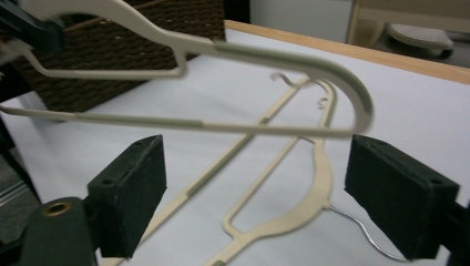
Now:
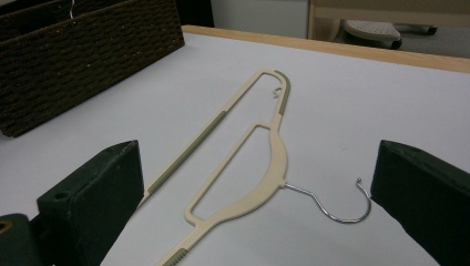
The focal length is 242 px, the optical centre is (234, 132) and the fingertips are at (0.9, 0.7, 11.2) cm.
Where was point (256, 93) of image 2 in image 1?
[300, 102]
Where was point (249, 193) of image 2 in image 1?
[291, 211]
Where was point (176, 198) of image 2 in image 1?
[215, 206]
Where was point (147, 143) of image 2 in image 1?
[186, 142]
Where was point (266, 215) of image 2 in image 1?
[308, 237]
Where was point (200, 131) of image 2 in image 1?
[240, 136]
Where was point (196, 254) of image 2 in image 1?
out of view
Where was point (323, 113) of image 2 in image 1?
[372, 131]
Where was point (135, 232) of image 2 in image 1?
[173, 234]
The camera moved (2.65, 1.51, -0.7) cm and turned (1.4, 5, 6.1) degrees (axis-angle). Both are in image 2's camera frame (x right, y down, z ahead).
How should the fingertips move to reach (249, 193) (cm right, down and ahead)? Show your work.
In image 1: (291, 211)
Lens distortion: small
With the camera's turn undone = (291, 211) rotated by (-1.4, -5, -6.1) degrees = (278, 211)
Shift in x = 278 - 249 = 29 px
Pixels from centre = 278 - 234 = 44 px
Depth = (focal length * move right - pixels from centre * move ahead) / shift = (242 * 2.65 - 44 * (-0.7)) / 29 = (641.3 - (-30.8)) / 29 = 672.1 / 29 = 23.2 cm
Right of the camera = (x - centre x) * depth / focal length = (249 - 234) * 23.2 / 242 = 1.4 cm
Down from the camera = (y - centre y) * depth / focal length = (193 - 132) * 23.2 / 242 = 5.8 cm
Offset = (right, down, depth) - fingertips = (1.4, 5.8, 23.2) - (0.9, 0.7, 11.2) = (0.5, 5.1, 12.0) cm
If I closed now, would that point be between the fingertips? no
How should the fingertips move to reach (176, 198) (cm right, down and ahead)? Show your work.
In image 1: (215, 206)
Lens distortion: small
With the camera's turn undone = (215, 206) rotated by (-1.4, -5, -6.1) degrees = (202, 216)
Shift in x = 202 - 176 = 26 px
Pixels from centre = 202 - 234 = -32 px
Depth = (focal length * move right - pixels from centre * move ahead) / shift = (242 * 2.65 - (-32) * (-0.7)) / 26 = (641.3 - 22.4) / 26 = 618.9 / 26 = 23.8 cm
Right of the camera = (x - centre x) * depth / focal length = (176 - 234) * 23.8 / 242 = -5.7 cm
Down from the camera = (y - centre y) * depth / focal length = (198 - 132) * 23.8 / 242 = 6.5 cm
Offset = (right, down, depth) - fingertips = (-5.7, 6.5, 23.8) - (0.9, 0.7, 11.2) = (-6.6, 5.8, 12.6) cm
If I closed now, would that point be between the fingertips? no
